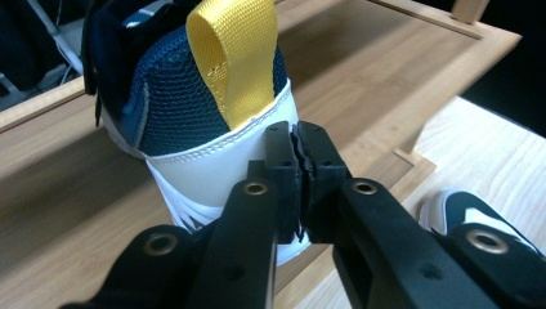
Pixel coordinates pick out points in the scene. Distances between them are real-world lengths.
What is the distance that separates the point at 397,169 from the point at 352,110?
225mm

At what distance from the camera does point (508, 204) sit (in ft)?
1.112

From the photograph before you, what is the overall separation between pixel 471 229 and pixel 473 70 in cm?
18.8

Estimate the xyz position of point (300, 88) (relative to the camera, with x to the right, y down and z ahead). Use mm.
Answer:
(22, -49, 209)

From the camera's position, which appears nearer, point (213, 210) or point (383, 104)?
point (213, 210)

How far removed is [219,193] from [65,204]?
0.104 metres

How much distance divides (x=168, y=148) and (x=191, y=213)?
33 millimetres

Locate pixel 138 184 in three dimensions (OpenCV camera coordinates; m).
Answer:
(-0.078, 0.018, 0.164)

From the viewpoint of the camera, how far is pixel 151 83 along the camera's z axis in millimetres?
115

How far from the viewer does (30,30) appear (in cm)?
137.0

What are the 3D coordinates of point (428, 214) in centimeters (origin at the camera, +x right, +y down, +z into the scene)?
(18.2, 7.0, 32.2)

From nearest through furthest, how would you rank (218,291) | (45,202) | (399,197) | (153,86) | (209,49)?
(218,291) < (209,49) < (153,86) < (45,202) < (399,197)

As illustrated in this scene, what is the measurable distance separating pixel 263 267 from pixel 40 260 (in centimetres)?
14.7

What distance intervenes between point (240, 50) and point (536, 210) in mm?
418

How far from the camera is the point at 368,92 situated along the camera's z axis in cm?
19.9

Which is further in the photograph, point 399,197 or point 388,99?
point 399,197

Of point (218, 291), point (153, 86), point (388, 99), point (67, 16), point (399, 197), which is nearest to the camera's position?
point (218, 291)

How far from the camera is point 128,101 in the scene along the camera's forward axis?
122 mm

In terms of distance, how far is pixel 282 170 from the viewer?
85 mm

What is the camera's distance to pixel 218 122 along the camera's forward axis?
0.106 meters

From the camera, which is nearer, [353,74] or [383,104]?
[383,104]

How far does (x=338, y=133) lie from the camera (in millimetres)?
175

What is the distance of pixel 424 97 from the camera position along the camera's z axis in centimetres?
19.0
